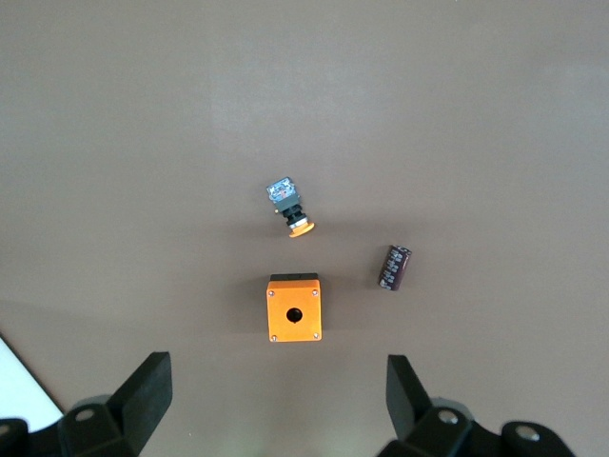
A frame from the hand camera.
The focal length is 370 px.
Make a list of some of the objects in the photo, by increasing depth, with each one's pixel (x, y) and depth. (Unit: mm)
orange box: [294, 313]; 522 mm
black cylindrical capacitor: [393, 269]; 529 mm

